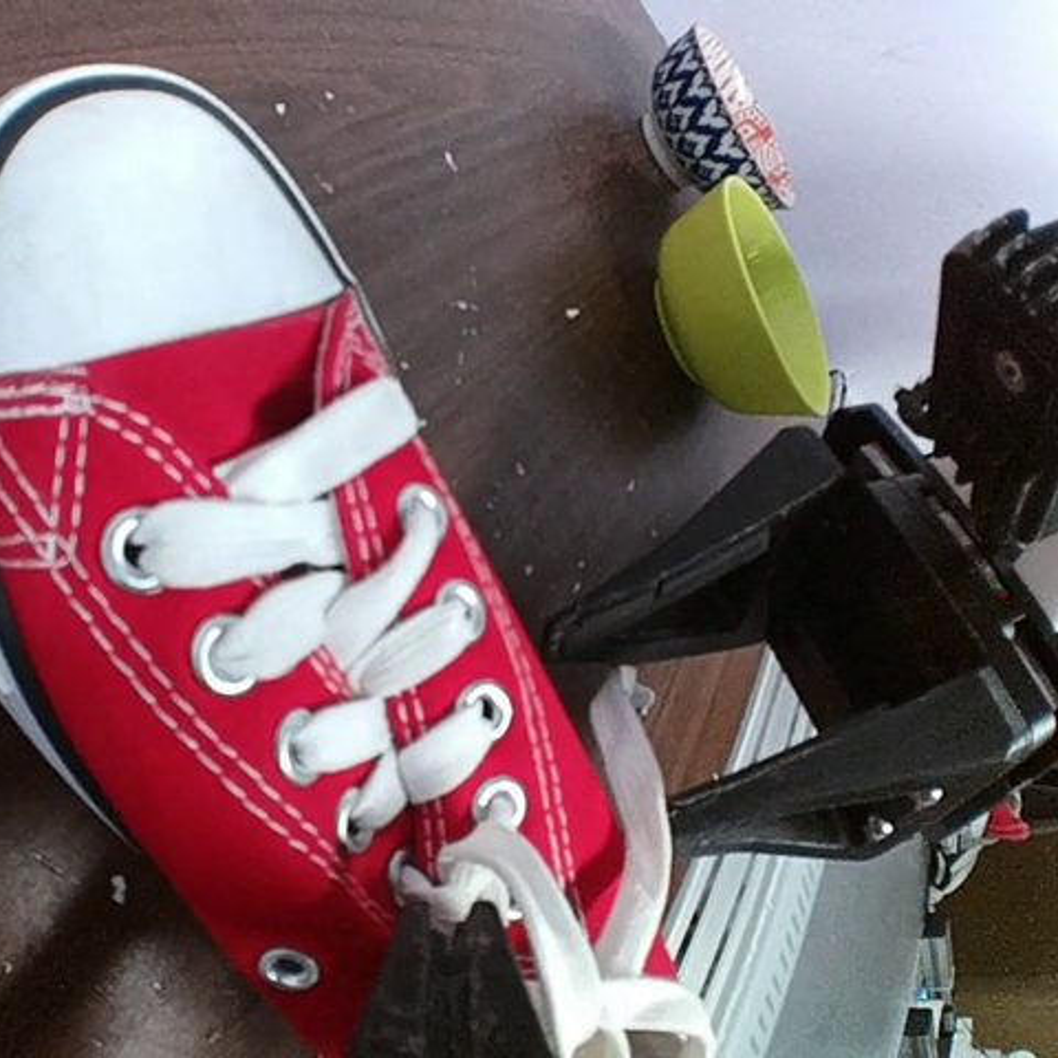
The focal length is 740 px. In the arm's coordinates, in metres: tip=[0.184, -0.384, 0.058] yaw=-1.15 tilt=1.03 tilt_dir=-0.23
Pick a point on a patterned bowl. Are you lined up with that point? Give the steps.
Patterned bowl: at (715, 111)
Going straight down, the gripper lands at: (260, 894)
Gap right in the image ≈ 0.168 m
Gap up in the image ≈ 0.318 m
Image right, in the arm's axes = (cos(yaw), sin(yaw)) = (cos(-1.15), sin(-1.15)) = (0.408, -0.913)
Image up, in the arm's axes = (-sin(yaw), cos(yaw)) = (0.913, 0.408)
Move = gap right × image right + gap up × image up = 0.168 × (0.408, -0.913) + 0.318 × (0.913, 0.408) = (0.359, -0.024) m
Goal = tip + move = (0.184, -0.384) + (0.359, -0.024) = (0.543, -0.408) m
Distance to move = √(0.359² + (-0.024)²) = 0.360 m
Lined up (within 0.02 m)? 0.360 ≥ 0.02, so no
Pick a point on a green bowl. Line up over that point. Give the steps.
Green bowl: at (737, 298)
Going straight down, the gripper lands at: (260, 894)
Gap right in the image ≈ 0.153 m
Gap up in the image ≈ 0.195 m
Image right, in the arm's axes = (cos(yaw), sin(yaw)) = (cos(-1.15), sin(-1.15)) = (0.408, -0.913)
Image up, in the arm's axes = (-sin(yaw), cos(yaw)) = (0.913, 0.408)
Move = gap right × image right + gap up × image up = 0.153 × (0.408, -0.913) + 0.195 × (0.913, 0.408) = (0.240, -0.060) m
Goal = tip + move = (0.184, -0.384) + (0.240, -0.060) = (0.424, -0.444) m
Distance to move = √(0.240² + (-0.060)²) = 0.247 m
Lined up already (within 0.02 m)? 0.247 ≥ 0.02, so no
